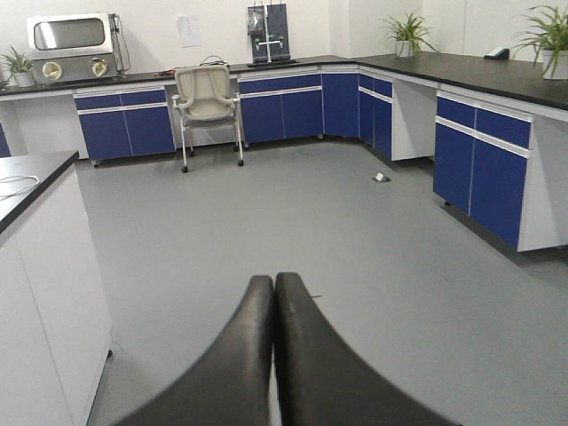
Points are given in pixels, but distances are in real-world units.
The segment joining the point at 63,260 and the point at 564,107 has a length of one hundred seventy-five centimetres.
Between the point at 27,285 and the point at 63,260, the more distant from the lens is the point at 63,260.
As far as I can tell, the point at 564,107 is one hundred fifty-eight centimetres from the camera.
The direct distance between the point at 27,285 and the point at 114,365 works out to sixty-seven centimetres.
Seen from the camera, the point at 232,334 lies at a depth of nine centimetres.
